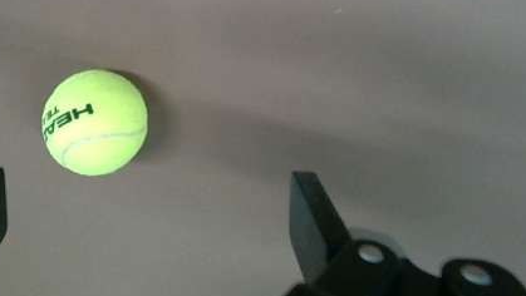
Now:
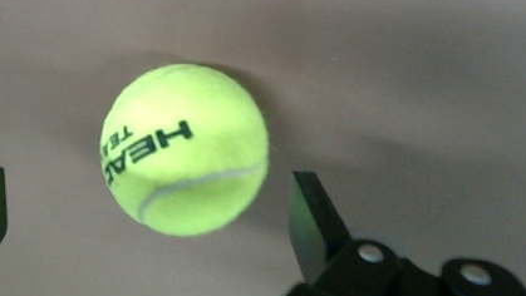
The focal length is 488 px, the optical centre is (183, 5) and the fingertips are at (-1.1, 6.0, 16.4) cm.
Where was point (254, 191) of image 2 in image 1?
[135, 148]
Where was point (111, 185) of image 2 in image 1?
[46, 141]
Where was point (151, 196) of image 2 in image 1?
[68, 148]
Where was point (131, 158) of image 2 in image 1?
[57, 125]
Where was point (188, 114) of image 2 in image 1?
[92, 100]
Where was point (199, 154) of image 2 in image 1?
[97, 124]
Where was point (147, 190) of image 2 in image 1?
[66, 144]
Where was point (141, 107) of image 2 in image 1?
[65, 95]
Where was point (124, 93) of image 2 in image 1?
[58, 87]
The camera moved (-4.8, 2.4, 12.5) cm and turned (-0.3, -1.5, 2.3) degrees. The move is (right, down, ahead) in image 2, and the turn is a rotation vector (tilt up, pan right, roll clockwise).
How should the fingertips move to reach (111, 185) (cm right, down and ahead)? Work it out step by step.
In image 1: (46, 141)
Lens distortion: small
Without the rotation = (46, 141) rotated by (0.3, 1.5, -2.3) degrees = (65, 142)
Shift in x = 65 - 111 = -46 px
Pixels from centre = 65 - 183 = -118 px
Depth = (focal length * move right - pixels from centre * move ahead) / shift = (488 * (-4.8) - (-118) * 12.5) / (-46) = (-2342.4 - (-1475)) / (-46) = -867.4 / (-46) = 18.9 cm
Right of the camera = (x - centre x) * depth / focal length = (111 - 183) * 18.9 / 488 = -2.8 cm
Down from the camera = (y - centre y) * depth / focal length = (185 - 5) * 18.9 / 488 = 7.0 cm
From the fingertips = (right, down, depth) - fingertips = (-2.8, 7.0, 18.9) - (-1.1, 6.0, 16.4) = (-1.7, 1.0, 2.5) cm
Between the fingers? no
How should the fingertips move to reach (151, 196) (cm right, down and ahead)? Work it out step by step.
In image 1: (68, 148)
Lens distortion: small
Without the rotation = (68, 148) rotated by (0.3, 1.5, -2.3) degrees = (87, 149)
Shift in x = 87 - 151 = -64 px
Pixels from centre = 87 - 183 = -96 px
Depth = (focal length * move right - pixels from centre * move ahead) / shift = (488 * (-4.8) - (-96) * 12.5) / (-64) = (-2342.4 - (-1200)) / (-64) = -1142.4 / (-64) = 17.9 cm
Right of the camera = (x - centre x) * depth / focal length = (151 - 183) * 17.9 / 488 = -1.2 cm
Down from the camera = (y - centre y) * depth / focal length = (196 - 5) * 17.9 / 488 = 7.0 cm
From the fingertips = (right, down, depth) - fingertips = (-1.2, 7.0, 17.9) - (-1.1, 6.0, 16.4) = (-0.1, 1.0, 1.5) cm
Between the fingers? maybe
